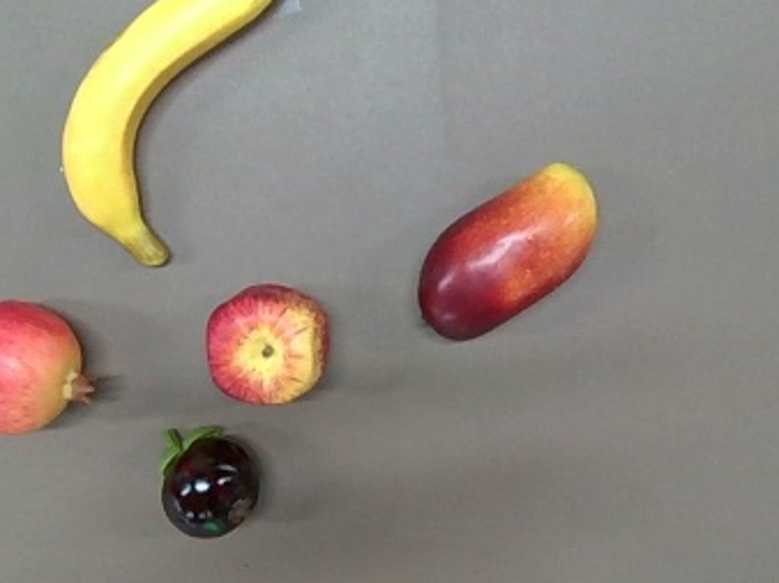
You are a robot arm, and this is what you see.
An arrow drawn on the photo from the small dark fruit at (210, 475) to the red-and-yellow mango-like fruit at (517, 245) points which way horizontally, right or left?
right

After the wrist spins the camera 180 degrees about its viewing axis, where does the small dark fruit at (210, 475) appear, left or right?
right

